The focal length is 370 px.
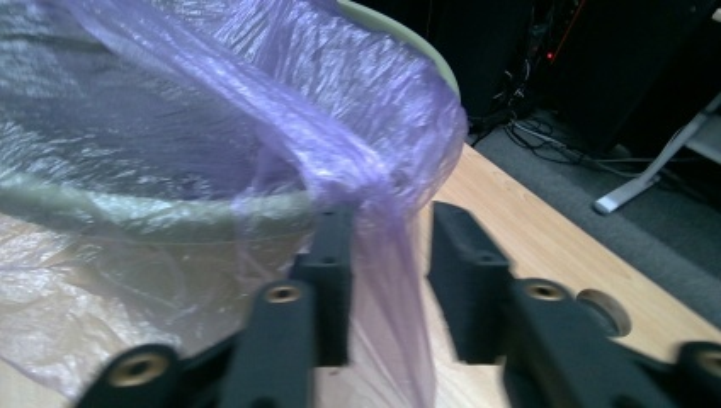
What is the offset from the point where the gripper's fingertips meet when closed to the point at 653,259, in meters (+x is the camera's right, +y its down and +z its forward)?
(1.072, 0.196, 1.235)

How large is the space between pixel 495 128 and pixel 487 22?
577mm

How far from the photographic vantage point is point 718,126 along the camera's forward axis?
1.41 m

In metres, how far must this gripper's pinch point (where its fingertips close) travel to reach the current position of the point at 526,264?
0.31

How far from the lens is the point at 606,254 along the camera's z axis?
1.312ft

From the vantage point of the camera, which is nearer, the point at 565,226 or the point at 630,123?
the point at 565,226

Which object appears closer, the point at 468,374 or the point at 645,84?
the point at 468,374

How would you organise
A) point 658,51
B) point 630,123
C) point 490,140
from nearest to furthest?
point 658,51 < point 630,123 < point 490,140

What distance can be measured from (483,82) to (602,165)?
0.74 meters

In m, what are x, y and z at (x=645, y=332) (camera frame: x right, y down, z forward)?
(0.260, 0.117, 0.334)

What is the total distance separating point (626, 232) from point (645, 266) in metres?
0.17

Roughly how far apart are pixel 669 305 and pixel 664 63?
1307 mm

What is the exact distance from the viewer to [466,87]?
156.9cm

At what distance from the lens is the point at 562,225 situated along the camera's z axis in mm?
422

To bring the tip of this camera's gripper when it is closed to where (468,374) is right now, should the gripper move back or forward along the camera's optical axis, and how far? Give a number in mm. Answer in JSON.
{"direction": "forward", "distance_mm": 169}

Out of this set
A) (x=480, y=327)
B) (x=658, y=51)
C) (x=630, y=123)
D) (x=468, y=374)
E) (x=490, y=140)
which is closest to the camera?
(x=480, y=327)

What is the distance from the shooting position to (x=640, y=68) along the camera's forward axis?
1359 mm

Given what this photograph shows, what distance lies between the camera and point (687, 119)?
4.889ft

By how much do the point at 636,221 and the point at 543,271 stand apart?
1.47 m

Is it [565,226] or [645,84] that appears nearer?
[565,226]

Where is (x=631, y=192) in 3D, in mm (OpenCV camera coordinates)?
(1163, -48, 1568)

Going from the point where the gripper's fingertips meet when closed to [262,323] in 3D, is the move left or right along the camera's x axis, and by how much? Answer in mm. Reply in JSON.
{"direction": "left", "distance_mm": 25}

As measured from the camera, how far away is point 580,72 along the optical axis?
169.5cm

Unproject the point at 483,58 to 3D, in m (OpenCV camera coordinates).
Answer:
(0.496, -0.582, 1.473)

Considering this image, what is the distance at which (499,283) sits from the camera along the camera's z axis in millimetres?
72

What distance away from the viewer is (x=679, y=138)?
4.837 feet

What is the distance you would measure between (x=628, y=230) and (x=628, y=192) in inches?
8.39
